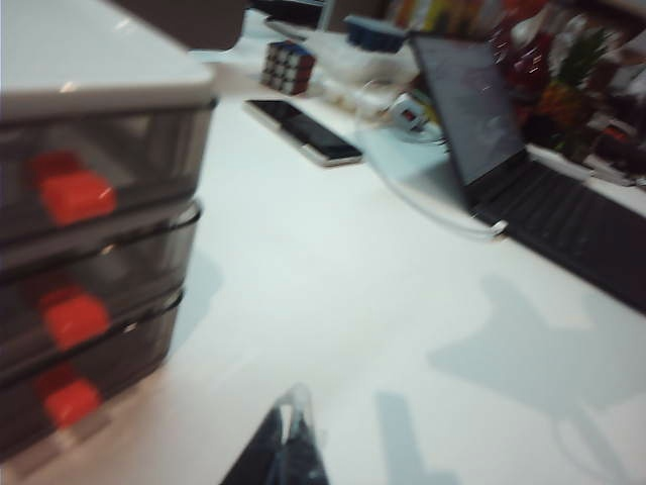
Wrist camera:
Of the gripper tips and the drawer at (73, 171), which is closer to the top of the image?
the drawer at (73, 171)
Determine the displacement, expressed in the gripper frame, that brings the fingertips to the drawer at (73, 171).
0.077 meters to the left, 0.026 meters up and 0.080 meters forward
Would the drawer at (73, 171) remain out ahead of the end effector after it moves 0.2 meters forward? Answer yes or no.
no
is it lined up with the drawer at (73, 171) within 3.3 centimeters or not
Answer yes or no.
no
